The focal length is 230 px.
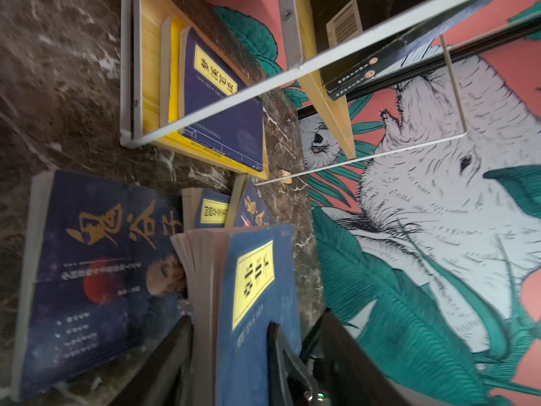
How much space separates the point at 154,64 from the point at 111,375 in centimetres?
30.2

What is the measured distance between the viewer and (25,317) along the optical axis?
0.147 metres

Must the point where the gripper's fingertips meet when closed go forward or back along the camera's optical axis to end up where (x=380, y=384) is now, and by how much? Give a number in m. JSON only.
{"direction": "back", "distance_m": 0.032}

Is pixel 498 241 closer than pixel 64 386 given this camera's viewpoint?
No

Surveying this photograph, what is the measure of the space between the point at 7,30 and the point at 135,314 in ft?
0.828

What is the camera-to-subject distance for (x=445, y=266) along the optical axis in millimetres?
739

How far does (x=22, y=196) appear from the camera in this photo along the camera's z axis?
16.4cm

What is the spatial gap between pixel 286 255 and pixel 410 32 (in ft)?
0.661

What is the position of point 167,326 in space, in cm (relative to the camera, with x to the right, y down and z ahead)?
(-11.4, 12.7, 24.6)

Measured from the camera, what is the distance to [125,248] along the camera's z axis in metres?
0.212

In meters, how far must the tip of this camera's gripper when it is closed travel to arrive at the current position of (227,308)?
0.017

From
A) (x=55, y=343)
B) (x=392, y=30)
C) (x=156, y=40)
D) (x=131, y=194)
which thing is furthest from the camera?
(x=156, y=40)

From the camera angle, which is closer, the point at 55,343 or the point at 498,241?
the point at 55,343

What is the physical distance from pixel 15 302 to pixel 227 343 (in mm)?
173

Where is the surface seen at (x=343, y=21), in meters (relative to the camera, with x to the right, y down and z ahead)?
(0.063, -0.148, 0.199)

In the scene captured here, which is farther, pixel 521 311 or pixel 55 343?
pixel 521 311

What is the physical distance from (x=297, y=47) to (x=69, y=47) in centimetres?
22.6

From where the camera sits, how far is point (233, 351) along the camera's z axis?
10.9cm

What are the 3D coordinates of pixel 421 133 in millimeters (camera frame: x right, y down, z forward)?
(495, -215, 780)

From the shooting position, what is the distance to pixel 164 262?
0.252 meters

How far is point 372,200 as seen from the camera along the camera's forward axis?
837 millimetres

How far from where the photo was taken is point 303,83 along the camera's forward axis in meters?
0.181

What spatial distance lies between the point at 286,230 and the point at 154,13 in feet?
0.953

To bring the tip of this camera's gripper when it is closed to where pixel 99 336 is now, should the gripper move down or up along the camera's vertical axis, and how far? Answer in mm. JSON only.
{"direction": "down", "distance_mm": 58}

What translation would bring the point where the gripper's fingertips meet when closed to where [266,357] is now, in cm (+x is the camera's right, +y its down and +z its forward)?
(0.4, 5.2, 6.5)

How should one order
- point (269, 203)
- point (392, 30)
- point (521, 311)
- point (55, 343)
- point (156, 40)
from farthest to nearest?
1. point (521, 311)
2. point (269, 203)
3. point (156, 40)
4. point (55, 343)
5. point (392, 30)

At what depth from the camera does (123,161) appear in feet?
0.789
